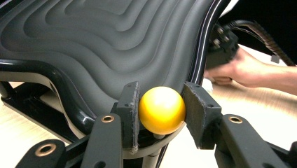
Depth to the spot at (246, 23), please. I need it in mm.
225 mm
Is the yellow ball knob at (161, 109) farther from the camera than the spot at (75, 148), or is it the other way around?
The yellow ball knob at (161, 109)
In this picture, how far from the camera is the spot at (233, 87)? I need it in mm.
341 mm
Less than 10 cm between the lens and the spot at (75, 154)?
Yep
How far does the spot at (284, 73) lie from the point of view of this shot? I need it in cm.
26.3 cm
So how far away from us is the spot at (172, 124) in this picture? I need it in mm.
88 mm
